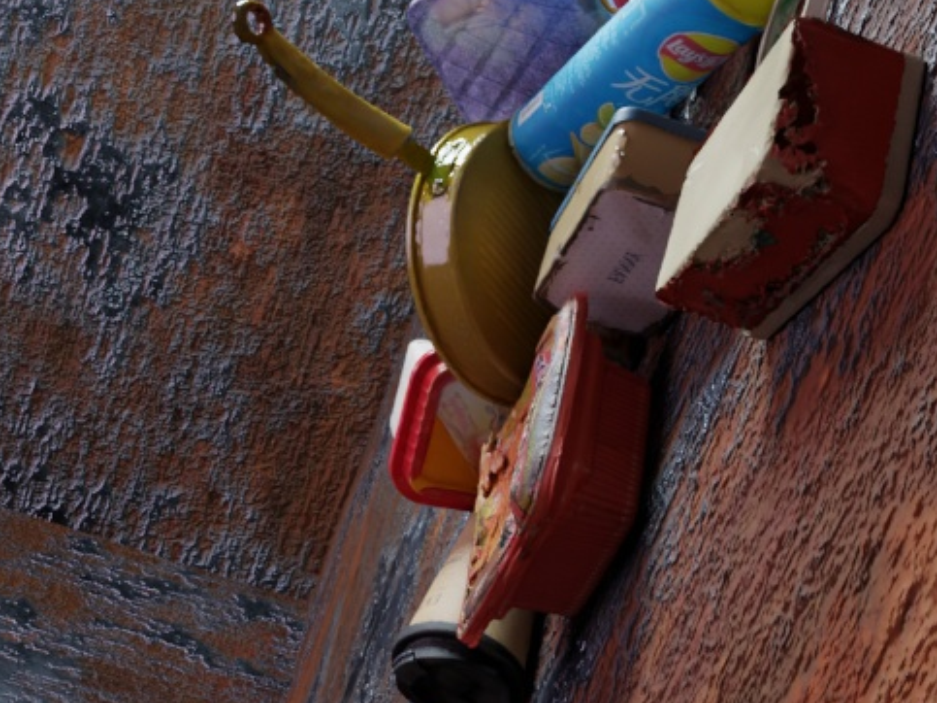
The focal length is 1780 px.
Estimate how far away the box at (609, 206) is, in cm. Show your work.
Edges: (646, 110), (593, 323)
Physical size ≈ 12.9 cm
Apparent size = √((646 - 593)² + (323 - 110)²) = 219 px
Depth = focal length · physical size / apparent size = 1780 · 12.9 / 219 = 104.8 cm
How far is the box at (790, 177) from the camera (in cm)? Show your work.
Edges: (854, 33), (735, 329)
Physical size ≈ 14.4 cm
Apparent size = √((854 - 735)² + (329 - 33)²) = 319 px
Depth = focal length · physical size / apparent size = 1780 · 14.4 / 319 = 80.4 cm
